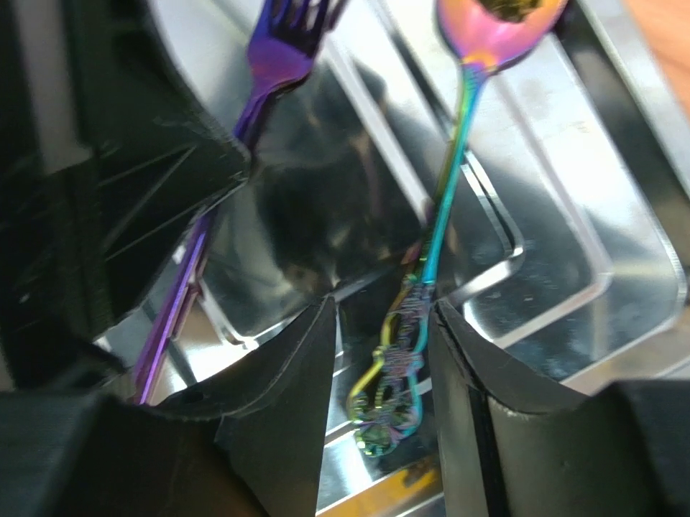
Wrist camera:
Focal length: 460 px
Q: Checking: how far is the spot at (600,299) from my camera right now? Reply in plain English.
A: I'd say 0.155 m.
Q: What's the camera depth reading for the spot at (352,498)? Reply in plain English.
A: Close to 0.169 m.
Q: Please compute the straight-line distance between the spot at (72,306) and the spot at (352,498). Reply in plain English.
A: 0.124 m
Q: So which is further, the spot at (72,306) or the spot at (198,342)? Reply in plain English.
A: The spot at (198,342).
